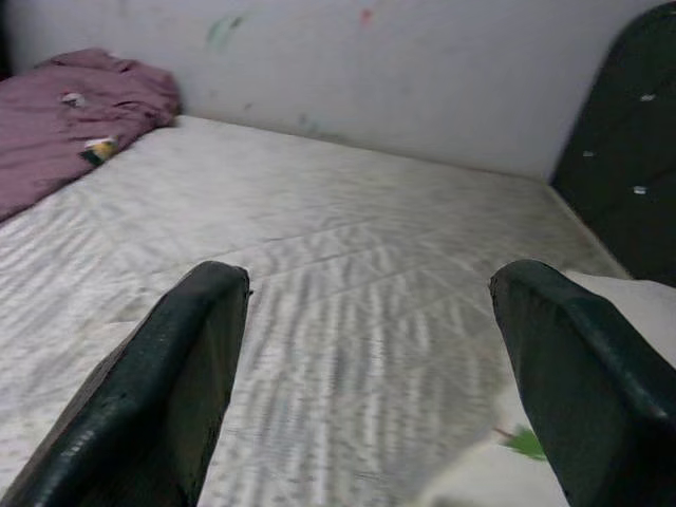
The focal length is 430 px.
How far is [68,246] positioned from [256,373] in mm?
429

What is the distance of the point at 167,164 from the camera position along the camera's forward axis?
3.540 feet

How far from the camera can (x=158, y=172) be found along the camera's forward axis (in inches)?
40.66

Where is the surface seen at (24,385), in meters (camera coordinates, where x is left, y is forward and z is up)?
(0.372, 0.513, -0.158)

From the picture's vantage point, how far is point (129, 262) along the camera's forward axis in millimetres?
734

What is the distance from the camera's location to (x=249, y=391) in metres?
0.554

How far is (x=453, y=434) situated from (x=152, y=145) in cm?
103.7

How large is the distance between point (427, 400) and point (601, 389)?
1.839 ft

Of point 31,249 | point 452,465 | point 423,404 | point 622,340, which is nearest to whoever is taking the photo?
point 622,340

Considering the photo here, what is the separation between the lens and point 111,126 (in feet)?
3.736

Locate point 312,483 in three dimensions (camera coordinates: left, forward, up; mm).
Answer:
(28, 466, -251)

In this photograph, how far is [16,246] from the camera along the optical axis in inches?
28.60

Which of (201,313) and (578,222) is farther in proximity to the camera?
(578,222)

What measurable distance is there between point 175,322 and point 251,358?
558 millimetres

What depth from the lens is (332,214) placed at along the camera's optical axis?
0.989 m

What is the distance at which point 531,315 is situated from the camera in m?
0.086

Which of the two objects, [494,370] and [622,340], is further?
[494,370]

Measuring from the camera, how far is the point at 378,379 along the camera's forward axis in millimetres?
604

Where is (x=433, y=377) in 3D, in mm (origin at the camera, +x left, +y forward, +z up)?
(-138, 626, -183)

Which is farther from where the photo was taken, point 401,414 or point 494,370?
point 494,370

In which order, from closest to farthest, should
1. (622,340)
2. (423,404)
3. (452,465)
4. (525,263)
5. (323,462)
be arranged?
1. (622,340)
2. (525,263)
3. (452,465)
4. (323,462)
5. (423,404)

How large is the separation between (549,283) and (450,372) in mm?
595

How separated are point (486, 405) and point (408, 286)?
10.31 inches
